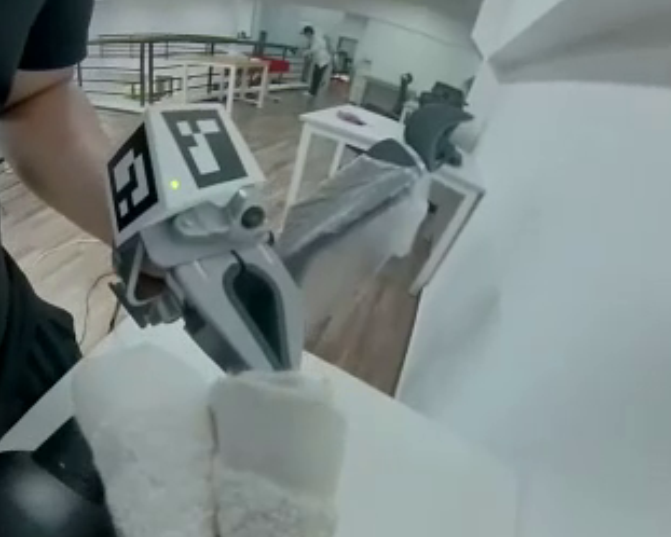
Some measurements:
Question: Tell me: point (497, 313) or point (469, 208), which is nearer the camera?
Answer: Point (497, 313).

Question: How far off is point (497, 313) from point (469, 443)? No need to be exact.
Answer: Approx. 51 centimeters.

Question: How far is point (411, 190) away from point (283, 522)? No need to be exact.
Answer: Approx. 81 centimeters.

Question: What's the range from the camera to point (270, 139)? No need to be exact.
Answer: Approx. 347 centimeters.

